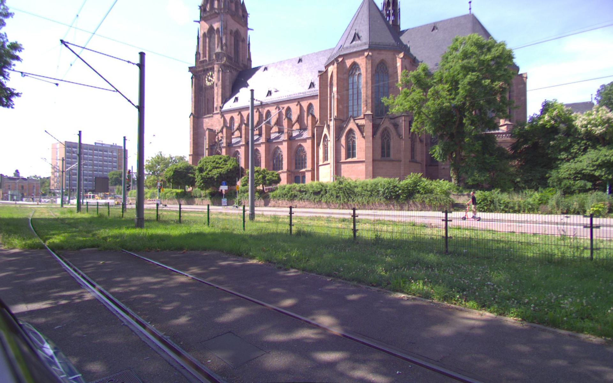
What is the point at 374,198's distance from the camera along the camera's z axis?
32.9 meters

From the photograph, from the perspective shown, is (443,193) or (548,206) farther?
(443,193)

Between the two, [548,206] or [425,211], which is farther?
[425,211]

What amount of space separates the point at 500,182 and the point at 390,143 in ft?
45.5

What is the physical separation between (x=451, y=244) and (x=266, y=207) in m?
35.8

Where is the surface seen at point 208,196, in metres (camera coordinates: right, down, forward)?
(-15.58, 1.01, 53.14)

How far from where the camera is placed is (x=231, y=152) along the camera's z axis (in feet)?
218

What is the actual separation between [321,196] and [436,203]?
13012mm

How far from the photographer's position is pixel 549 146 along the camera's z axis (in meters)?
29.4

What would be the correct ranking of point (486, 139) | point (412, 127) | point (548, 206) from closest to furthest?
1. point (548, 206)
2. point (486, 139)
3. point (412, 127)

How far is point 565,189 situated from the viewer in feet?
87.3

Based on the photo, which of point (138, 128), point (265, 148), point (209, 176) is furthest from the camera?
point (265, 148)

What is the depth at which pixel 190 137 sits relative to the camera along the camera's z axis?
77957 mm

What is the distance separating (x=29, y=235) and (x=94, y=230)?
2.15m

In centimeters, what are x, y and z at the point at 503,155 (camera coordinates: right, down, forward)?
(2139, -358, 3385)

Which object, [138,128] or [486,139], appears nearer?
[138,128]

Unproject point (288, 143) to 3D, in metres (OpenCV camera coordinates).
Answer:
(-2.46, -8.38, 58.78)

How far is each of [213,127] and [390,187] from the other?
54.0m

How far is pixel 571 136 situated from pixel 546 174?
3.95 metres

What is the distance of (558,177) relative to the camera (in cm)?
2678

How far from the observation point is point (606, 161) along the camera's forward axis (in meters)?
23.6

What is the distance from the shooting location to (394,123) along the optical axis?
41992 mm

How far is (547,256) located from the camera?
683 cm
